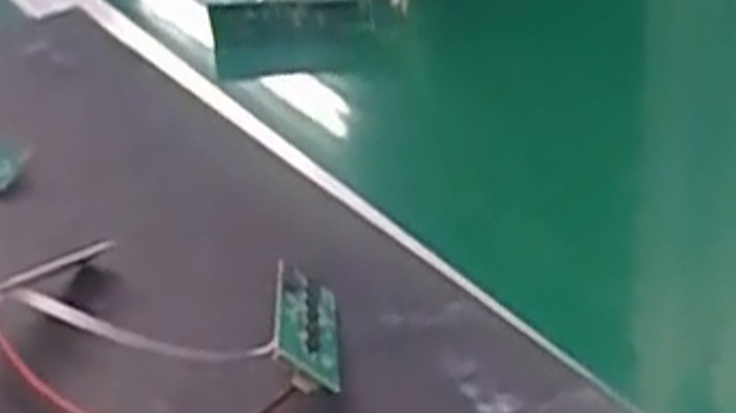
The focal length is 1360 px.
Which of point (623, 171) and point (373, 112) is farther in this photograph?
point (623, 171)

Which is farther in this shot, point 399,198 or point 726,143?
point 726,143

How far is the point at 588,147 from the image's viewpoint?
95.2cm

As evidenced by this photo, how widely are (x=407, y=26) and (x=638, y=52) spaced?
1.062 feet

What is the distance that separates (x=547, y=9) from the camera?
86.1cm

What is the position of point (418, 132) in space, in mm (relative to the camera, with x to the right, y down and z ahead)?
(29, -43, 780)

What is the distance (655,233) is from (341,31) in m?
0.462

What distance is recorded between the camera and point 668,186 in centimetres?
102.9

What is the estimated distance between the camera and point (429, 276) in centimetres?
46.5

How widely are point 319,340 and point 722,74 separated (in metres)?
0.677

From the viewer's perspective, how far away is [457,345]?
1.392ft

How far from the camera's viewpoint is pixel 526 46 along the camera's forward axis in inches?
33.58

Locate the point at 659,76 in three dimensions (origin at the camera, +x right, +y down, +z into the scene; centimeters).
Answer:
(20.9, -9.4, 99.1)

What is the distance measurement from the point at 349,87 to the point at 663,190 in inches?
16.23

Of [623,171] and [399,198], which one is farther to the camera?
[623,171]

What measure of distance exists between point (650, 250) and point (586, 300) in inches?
2.71

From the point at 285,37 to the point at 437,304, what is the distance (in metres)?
0.230

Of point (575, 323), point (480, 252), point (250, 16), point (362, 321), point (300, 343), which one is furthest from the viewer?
point (575, 323)

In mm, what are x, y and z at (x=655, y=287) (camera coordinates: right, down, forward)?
(217, 61, 1048)

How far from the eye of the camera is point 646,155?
1011mm

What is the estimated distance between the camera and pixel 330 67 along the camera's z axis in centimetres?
65.8

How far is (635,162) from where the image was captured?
3.282 feet

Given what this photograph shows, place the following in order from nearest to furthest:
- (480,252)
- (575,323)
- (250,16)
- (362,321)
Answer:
(362,321) → (250,16) → (480,252) → (575,323)
